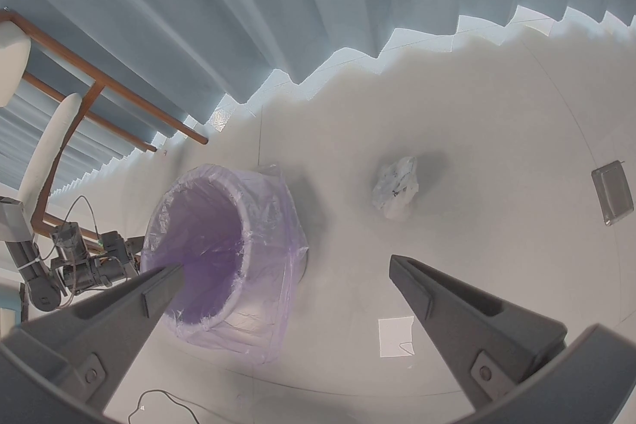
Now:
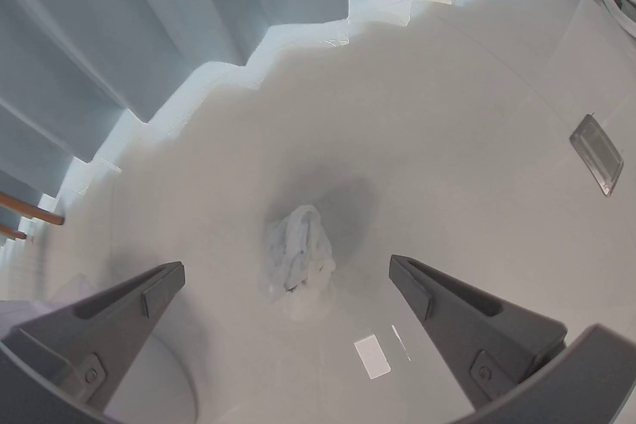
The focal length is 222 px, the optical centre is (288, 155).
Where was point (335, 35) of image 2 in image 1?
[444, 44]
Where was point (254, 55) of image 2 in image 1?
[383, 50]
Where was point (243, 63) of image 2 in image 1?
[375, 56]
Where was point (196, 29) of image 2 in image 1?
[345, 25]
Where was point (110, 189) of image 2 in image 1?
[258, 124]
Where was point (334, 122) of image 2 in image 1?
[433, 112]
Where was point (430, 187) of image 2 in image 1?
[481, 166]
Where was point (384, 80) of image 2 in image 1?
[472, 90]
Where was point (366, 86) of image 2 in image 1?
[458, 92]
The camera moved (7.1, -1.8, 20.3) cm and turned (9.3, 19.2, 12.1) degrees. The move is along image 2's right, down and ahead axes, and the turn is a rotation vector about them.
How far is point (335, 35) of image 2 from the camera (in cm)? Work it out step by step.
Match in image 1: (444, 44)
Lens distortion: too large to triangulate
Depth ~ 42.1 cm
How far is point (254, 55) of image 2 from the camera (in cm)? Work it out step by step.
Match in image 1: (383, 50)
Lens distortion: too large to triangulate
Depth ~ 46.2 cm
